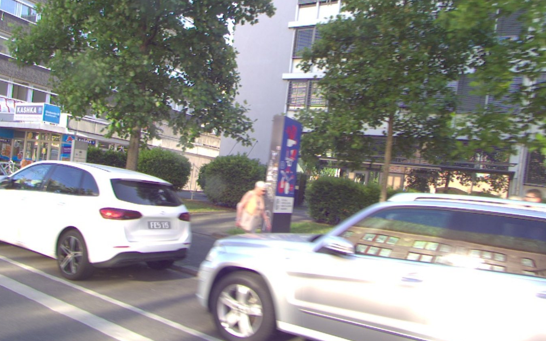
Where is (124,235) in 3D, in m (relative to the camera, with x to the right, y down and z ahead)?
(-1.94, 0.81, 5.08)

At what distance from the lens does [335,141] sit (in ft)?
42.4

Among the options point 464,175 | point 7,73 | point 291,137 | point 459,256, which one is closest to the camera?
point 459,256

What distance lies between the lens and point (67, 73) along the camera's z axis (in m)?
13.7

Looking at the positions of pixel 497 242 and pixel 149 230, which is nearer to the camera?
pixel 497 242

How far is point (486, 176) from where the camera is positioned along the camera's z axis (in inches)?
691

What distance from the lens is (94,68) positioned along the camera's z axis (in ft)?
34.2

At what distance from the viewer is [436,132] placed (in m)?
12.1

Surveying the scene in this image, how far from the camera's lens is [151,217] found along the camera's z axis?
5.48 meters

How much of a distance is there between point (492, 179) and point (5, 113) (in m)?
29.0

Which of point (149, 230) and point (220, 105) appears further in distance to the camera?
point (220, 105)

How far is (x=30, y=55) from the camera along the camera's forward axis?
38.9 feet

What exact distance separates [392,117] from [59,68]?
11.4m

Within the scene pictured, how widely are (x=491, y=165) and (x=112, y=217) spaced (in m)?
17.6

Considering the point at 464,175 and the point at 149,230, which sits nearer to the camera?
the point at 149,230

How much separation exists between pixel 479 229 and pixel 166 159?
1592 centimetres

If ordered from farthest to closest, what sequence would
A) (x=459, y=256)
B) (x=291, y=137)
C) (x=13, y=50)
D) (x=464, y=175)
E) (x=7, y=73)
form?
(x=7, y=73)
(x=464, y=175)
(x=13, y=50)
(x=291, y=137)
(x=459, y=256)

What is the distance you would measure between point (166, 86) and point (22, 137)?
729 inches

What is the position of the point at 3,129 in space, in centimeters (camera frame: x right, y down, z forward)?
(-1730, -249, 2514)

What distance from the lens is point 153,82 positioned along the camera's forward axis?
13.2 meters

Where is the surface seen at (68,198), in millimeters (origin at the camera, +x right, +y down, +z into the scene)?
(-2843, 371, 5444)

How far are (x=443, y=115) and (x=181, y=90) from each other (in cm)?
776

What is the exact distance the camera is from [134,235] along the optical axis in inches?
208
